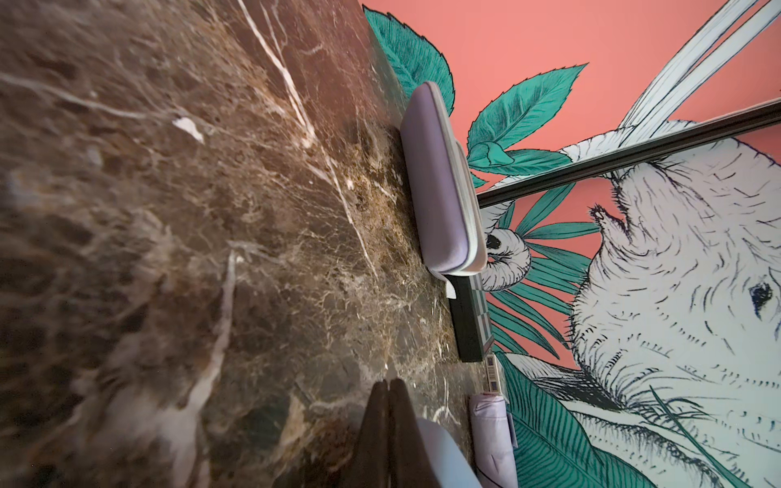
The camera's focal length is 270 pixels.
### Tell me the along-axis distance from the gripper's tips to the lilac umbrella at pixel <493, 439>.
0.106m

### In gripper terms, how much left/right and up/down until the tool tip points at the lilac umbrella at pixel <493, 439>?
right 0.117m and down 0.224m

